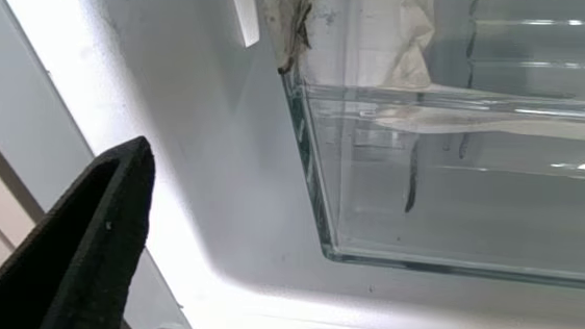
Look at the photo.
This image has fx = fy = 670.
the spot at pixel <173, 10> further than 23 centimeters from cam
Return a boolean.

False

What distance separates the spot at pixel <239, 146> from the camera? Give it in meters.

0.195 meters.

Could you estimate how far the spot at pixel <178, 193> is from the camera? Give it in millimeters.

194 millimeters.

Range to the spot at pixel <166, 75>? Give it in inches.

6.6 inches.

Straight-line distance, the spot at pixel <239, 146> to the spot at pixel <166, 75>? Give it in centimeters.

3.6 centimeters.

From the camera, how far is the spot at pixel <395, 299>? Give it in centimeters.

21.3 centimeters.

